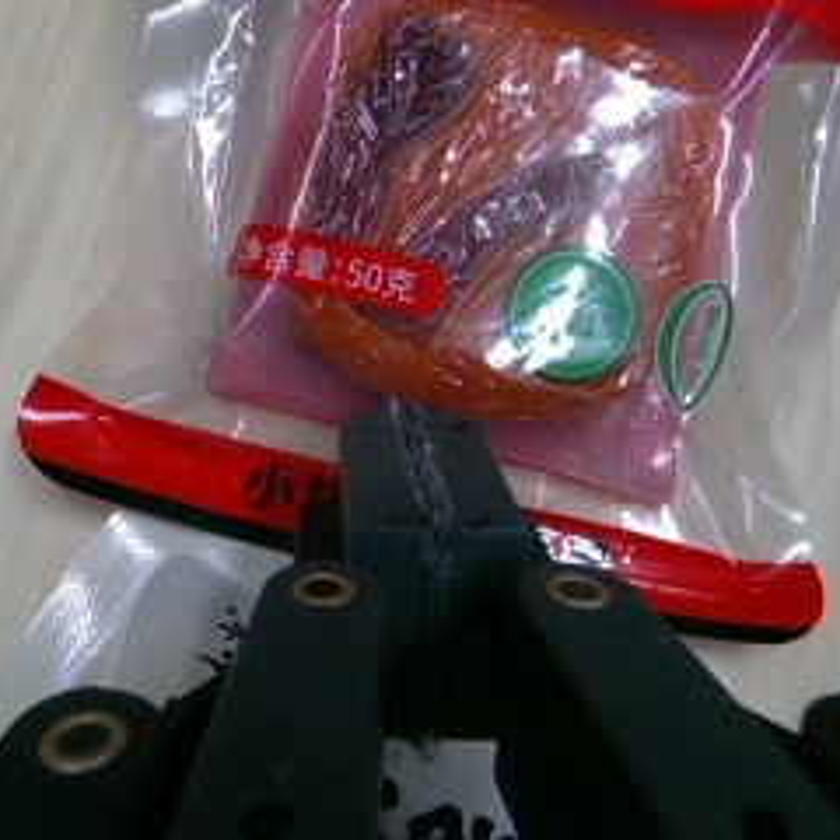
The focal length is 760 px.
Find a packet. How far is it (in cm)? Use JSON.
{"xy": [498, 208], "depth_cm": 10.1}
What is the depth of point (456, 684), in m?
0.07
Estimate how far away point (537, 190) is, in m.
0.10
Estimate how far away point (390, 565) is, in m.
0.07
